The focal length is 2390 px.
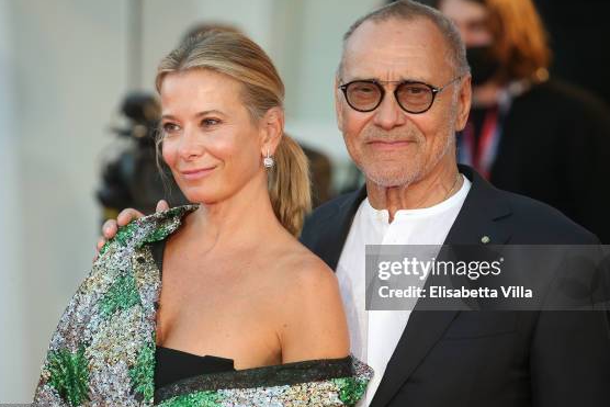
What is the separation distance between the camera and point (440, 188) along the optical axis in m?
5.90

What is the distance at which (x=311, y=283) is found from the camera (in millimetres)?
5168

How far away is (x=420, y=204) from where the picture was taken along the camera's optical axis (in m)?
5.91

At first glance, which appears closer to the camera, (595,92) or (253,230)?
(253,230)

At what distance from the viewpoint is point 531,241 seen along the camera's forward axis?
5.44 m

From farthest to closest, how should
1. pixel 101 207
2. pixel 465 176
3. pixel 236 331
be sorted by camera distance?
pixel 101 207
pixel 465 176
pixel 236 331

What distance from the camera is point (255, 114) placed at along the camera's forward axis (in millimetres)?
5477

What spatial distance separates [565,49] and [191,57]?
534cm

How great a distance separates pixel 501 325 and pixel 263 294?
536 millimetres

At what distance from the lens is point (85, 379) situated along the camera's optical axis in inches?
209

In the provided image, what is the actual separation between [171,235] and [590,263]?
1.02m

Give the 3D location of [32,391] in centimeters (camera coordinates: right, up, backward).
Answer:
(-116, -80, -1014)

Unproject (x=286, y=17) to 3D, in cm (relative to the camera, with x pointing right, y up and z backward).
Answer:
(-10, 101, -1295)

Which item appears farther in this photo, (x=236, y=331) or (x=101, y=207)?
(x=101, y=207)

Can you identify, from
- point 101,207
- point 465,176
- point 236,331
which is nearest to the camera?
point 236,331

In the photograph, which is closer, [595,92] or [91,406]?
[91,406]

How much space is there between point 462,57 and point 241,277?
98cm

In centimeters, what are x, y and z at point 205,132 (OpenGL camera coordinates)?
(-22, 16, -541)

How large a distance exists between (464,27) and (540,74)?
373 millimetres

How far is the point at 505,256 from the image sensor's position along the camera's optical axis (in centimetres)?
554

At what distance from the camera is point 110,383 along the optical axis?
5.20 meters

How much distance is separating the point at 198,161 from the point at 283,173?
1.40 ft

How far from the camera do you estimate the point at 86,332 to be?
5.35 meters
